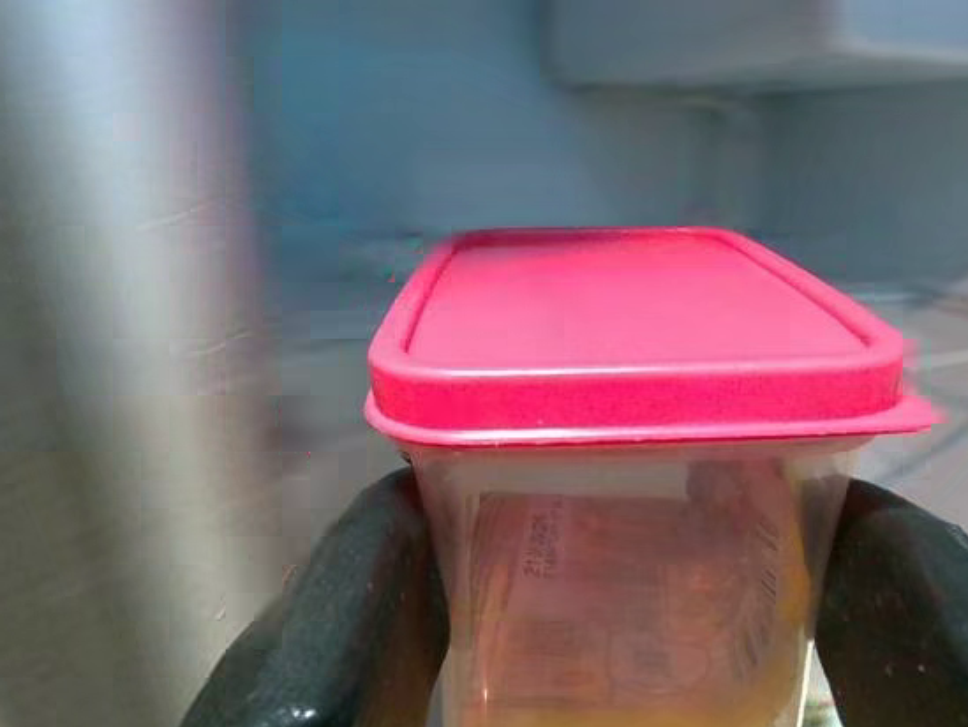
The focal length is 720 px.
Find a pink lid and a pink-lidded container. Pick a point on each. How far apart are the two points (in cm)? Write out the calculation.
Pink lid: pixel (526, 336), depth ≈ 8.5 cm
Pink-lidded container: pixel (632, 413), depth ≈ 7.3 cm
Difference across the image ≈ 1.5 cm
Depth difference = 8.5 − 7.3 = 1.2 cm
Total distance = √(difference across the image² + depth difference²) = √(1.5² + 1.2²) = 1.9 cm
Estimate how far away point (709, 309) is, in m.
0.100
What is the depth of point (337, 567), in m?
0.072
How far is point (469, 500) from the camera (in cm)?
8.4
